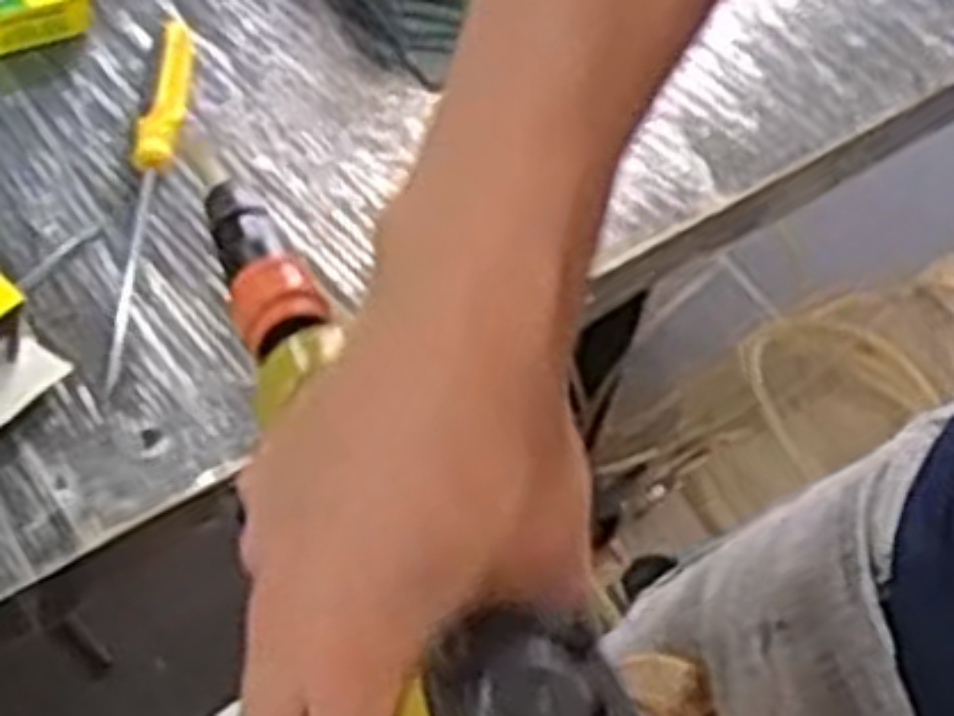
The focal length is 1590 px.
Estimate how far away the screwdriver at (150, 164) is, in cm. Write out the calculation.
Edge pixels: (195, 34), (103, 391)
True size across the view ≈ 22.6 cm
Size in the image = √((195 - 103)² + (391 - 34)²) = 369 px
Depth = focal length × true size / size in the image = 1590 × 22.6 / 369 = 97.4 cm
